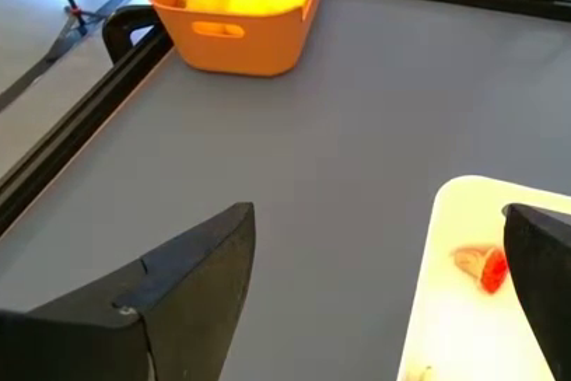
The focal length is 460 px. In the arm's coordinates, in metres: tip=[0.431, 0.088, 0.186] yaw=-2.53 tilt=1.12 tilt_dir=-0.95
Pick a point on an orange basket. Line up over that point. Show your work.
Orange basket: at (234, 39)
Where the gripper would land: below the image
Gap right in the image ≈ -0.113 m
Gap up in the image ≈ 0.294 m
Image right, in the arm's axes = (cos(yaw), sin(yaw)) = (cos(-2.53), sin(-2.53)) = (-0.819, -0.574)
Image up, in the arm's axes = (-sin(yaw), cos(yaw)) = (0.574, -0.819)
Move = gap right × image right + gap up × image up = -0.113 × (-0.819, -0.574) + 0.294 × (0.574, -0.819) = (0.261, -0.176) m
Goal = tip + move = (0.431, 0.088) + (0.261, -0.176) = (0.692, -0.088) m
Distance to move = √(0.261² + (-0.176)²) = 0.315 m
Lined up before the move (within 0.02 m)? 0.315 ≥ 0.02, so no
